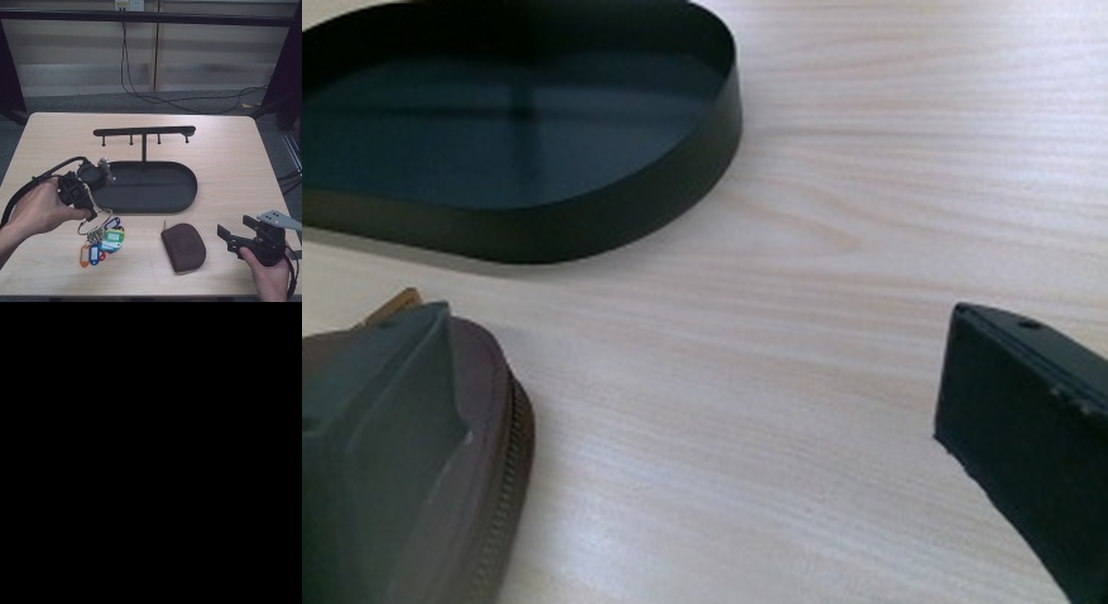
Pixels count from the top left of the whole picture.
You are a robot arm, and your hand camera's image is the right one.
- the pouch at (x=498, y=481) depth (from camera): 15.7 cm
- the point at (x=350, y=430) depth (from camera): 6.4 cm
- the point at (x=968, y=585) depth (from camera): 14.9 cm
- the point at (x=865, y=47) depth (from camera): 29.5 cm
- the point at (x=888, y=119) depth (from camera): 26.0 cm
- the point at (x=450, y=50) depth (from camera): 35.8 cm
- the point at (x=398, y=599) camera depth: 13.2 cm
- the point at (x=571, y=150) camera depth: 27.5 cm
